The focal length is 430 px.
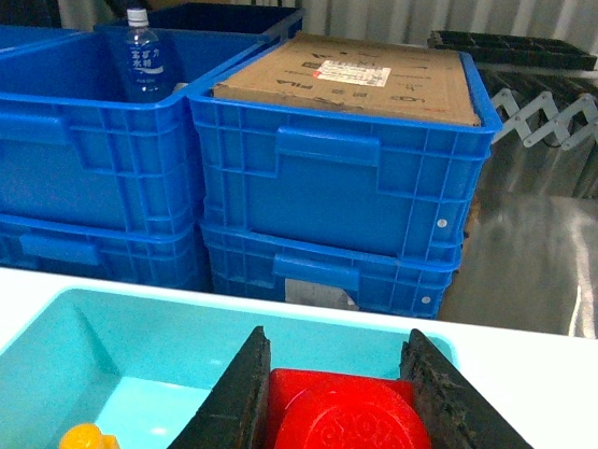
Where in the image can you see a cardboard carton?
(358, 76)

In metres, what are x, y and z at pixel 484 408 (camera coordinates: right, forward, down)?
(0.031, 0.071, 0.031)

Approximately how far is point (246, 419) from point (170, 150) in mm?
437

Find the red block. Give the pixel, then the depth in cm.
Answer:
(347, 432), 6.8 cm

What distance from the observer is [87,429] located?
11.34 inches

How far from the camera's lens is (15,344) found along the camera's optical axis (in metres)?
0.302

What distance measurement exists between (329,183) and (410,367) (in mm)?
388

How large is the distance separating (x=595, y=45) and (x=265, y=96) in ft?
5.225

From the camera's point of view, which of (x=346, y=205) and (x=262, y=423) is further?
(x=346, y=205)

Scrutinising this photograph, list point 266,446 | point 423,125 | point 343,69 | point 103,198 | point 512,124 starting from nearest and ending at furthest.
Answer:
point 266,446
point 423,125
point 103,198
point 343,69
point 512,124

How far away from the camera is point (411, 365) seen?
0.086 meters

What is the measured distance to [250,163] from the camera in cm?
47.6

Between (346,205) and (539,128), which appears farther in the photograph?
(539,128)

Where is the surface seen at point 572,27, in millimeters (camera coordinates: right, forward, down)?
(947, 1523, -682)

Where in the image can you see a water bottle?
(146,56)

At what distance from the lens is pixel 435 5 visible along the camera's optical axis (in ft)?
4.983

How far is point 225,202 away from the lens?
507 millimetres

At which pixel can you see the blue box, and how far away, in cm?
(105, 347), 38.1 cm

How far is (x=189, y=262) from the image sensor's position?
21.68 inches

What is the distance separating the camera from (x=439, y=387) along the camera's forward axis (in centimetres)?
7.6
